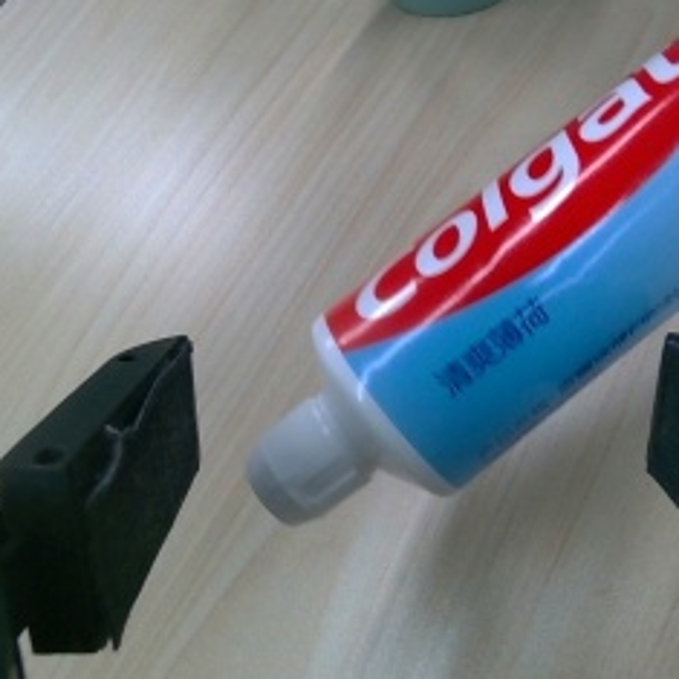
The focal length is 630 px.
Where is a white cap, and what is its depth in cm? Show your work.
Location: (310, 469)
Endpoints: (275, 426), (335, 503)
Size in the image = sqrt((335 - 275)**2 + (503 - 426)**2) = 98 px
Real size ~ 1.6 cm
Depth = focal length * real size / size in the image = 630 * 1.6 / 98 = 10.3 cm
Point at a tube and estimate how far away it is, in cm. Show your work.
Location: (602, 232)
Endpoints: (538, 147), (669, 313)
Size in the image = sqrt((669 - 538)**2 + (313 - 147)**2) = 211 px
Real size ~ 3.2 cm
Depth = focal length * real size / size in the image = 630 * 3.2 / 211 = 9.6 cm
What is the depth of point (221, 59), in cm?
27.9
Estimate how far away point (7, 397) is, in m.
0.23
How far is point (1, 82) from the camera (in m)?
0.34
